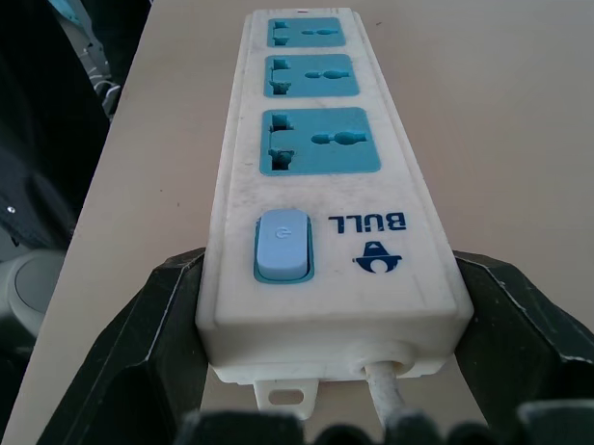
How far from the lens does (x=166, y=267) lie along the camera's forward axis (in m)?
0.079

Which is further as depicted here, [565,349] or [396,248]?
[396,248]

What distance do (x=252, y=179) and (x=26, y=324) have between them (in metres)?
0.308

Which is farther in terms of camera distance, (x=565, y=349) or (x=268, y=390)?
(x=268, y=390)

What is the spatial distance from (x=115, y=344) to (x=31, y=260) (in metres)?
0.338

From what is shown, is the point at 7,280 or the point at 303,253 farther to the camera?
the point at 7,280

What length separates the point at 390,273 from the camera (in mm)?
79

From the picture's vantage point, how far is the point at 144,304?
6.8cm

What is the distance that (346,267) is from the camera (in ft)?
0.262

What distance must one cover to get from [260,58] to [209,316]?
109mm

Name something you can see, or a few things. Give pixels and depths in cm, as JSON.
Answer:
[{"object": "power strip", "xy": [323, 199], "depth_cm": 9.4}]

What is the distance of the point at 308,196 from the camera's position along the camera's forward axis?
0.095 metres

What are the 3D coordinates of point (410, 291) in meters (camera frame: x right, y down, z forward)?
(0.023, 0.014, 0.076)

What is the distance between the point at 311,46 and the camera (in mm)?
152

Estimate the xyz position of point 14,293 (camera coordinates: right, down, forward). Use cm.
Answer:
(-23.4, 5.9, 31.0)

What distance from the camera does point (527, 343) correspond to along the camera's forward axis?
0.063 meters

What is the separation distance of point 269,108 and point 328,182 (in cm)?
3.9

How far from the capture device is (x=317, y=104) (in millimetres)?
123
